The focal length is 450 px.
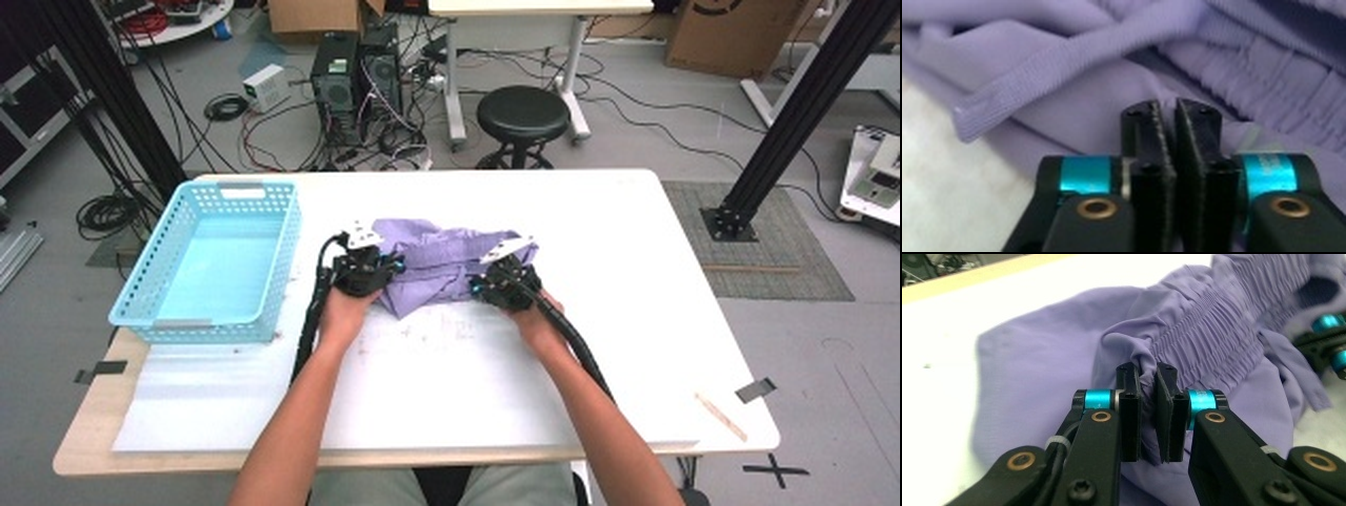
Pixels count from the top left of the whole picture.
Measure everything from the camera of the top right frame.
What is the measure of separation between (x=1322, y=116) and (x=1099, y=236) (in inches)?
2.43

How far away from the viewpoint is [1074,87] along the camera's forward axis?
0.102m

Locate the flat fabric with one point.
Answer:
(1314, 0)

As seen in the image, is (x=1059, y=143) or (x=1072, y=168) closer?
(x=1072, y=168)

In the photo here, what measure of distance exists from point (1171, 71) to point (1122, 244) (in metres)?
0.057

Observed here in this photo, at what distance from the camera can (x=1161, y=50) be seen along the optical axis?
10.5 centimetres

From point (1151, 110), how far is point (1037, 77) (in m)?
0.025

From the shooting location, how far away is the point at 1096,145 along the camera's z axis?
3.96 inches

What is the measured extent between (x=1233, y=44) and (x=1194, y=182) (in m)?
0.041

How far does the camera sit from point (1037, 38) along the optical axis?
0.343ft

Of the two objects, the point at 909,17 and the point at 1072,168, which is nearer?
the point at 1072,168

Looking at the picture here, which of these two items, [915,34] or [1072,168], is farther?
[915,34]

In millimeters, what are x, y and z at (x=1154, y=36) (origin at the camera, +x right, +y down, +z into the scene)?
(7, -19, 100)

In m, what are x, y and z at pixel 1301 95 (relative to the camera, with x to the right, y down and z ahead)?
(0.039, -0.006, 0.099)

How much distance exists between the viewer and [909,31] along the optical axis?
11.5cm

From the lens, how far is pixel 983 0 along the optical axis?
0.366ft

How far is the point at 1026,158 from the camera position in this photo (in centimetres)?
10.4

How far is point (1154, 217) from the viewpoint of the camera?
0.077 m
